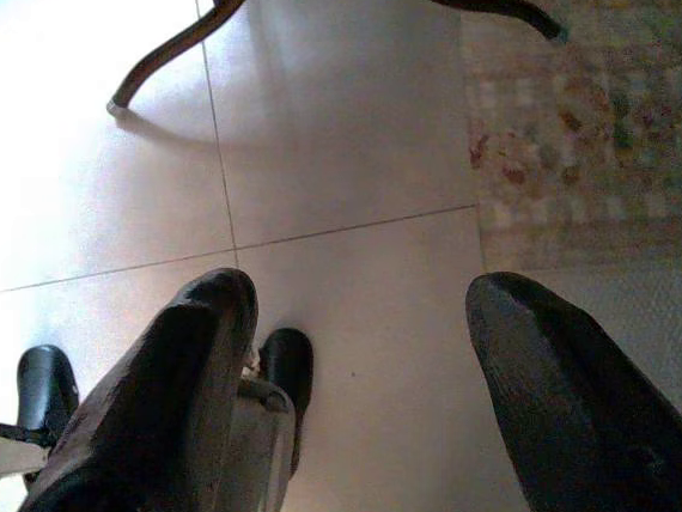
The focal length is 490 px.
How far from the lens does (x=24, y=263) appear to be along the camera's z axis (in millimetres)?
635

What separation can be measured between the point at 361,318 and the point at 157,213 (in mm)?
310

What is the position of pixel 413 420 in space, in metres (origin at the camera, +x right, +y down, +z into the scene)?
(0.095, 0.216, 0.639)

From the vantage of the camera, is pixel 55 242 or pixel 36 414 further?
pixel 55 242

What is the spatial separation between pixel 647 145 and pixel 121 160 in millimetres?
729

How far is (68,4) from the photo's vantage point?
0.657 metres

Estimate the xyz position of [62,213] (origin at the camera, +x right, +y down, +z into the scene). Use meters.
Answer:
(-0.377, -0.058, 0.640)

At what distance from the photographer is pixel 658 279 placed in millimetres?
667

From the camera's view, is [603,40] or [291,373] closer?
[291,373]

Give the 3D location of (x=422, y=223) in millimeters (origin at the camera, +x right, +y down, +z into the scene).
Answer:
(111, -45, 659)

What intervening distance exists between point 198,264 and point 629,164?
61.0 centimetres

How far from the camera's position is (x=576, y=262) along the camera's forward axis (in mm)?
665

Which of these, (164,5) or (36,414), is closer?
(36,414)

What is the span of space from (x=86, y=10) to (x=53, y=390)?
1.697 feet

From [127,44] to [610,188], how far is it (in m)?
0.701

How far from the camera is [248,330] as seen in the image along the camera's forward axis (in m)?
0.099

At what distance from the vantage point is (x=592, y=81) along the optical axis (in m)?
0.683

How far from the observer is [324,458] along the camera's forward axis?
63.4 cm

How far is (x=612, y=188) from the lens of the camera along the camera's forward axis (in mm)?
674

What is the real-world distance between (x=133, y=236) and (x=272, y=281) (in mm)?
197

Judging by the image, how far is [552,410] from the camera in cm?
7.0
